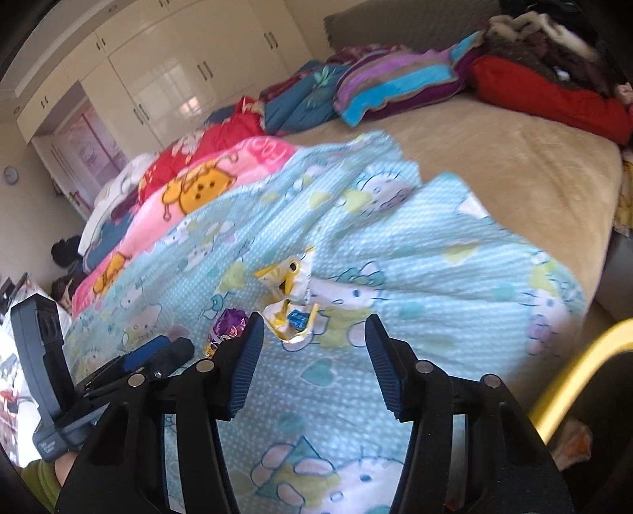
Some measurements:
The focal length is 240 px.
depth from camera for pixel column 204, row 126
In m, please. 1.342 m
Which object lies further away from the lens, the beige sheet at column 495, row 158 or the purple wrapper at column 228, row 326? the beige sheet
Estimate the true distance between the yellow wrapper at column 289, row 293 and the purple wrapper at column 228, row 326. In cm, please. 6.7 cm
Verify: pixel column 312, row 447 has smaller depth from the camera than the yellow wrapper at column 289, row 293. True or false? true
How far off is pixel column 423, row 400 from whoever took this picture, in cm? 6.1 cm
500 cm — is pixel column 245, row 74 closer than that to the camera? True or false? true
